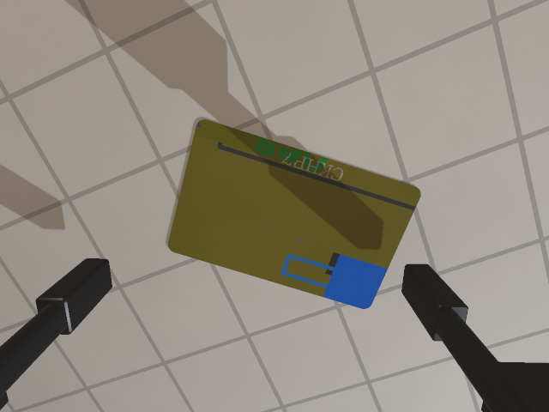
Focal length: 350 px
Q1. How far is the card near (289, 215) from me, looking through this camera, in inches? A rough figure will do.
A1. I'd estimate 5 inches.

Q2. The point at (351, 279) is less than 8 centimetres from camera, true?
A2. No.

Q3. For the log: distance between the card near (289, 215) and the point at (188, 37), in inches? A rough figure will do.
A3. I get 3 inches.

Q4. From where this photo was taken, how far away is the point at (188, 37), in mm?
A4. Around 118 millimetres.

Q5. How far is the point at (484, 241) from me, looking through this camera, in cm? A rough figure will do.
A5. Roughly 13 centimetres from the viewpoint.

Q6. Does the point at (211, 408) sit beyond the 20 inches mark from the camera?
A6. No.

